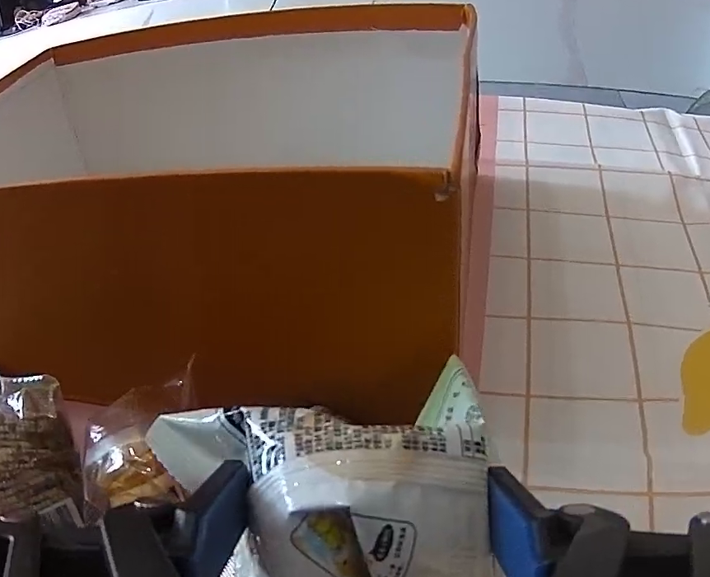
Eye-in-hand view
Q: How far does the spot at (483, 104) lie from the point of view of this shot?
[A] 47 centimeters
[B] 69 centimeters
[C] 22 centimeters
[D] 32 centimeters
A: [A] 47 centimeters
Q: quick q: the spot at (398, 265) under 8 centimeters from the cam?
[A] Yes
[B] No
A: [B] No
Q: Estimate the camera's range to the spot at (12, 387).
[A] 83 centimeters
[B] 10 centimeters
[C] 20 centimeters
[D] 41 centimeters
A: [C] 20 centimeters
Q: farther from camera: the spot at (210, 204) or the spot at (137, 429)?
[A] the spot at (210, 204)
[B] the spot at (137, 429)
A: [B] the spot at (137, 429)
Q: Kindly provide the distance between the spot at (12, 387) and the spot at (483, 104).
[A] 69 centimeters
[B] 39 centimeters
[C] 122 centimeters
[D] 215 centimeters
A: [B] 39 centimeters
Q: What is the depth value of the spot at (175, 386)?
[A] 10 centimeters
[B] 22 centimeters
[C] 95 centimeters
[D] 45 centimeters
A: [B] 22 centimeters
